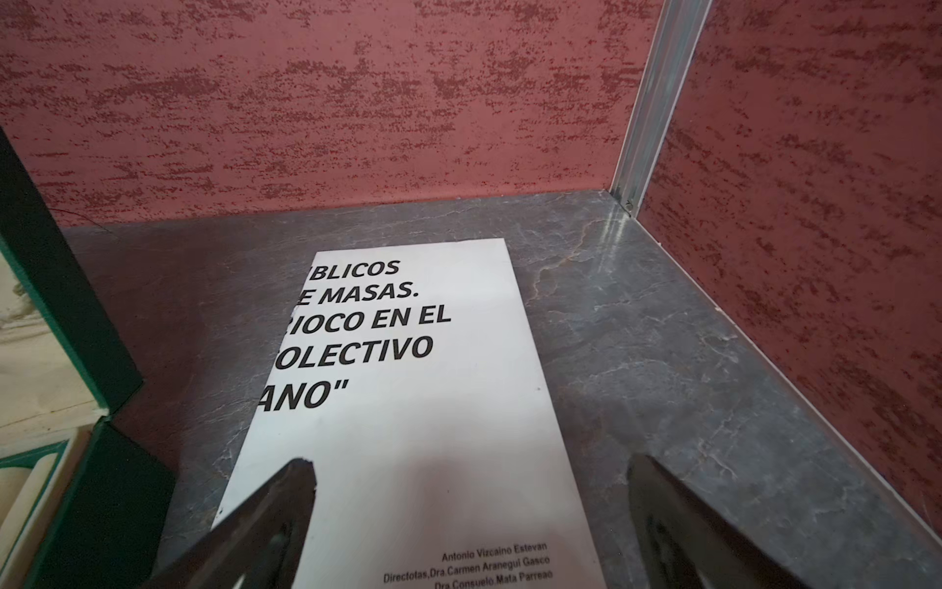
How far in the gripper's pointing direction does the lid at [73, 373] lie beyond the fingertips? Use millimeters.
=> 56 mm.
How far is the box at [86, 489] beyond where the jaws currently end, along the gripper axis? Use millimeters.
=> 21 mm.
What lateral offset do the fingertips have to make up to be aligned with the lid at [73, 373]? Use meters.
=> 0.183 m left.
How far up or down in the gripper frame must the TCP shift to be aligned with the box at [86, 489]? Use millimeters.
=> 40 mm down.
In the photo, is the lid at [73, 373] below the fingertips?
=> No.
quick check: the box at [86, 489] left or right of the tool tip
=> Left.
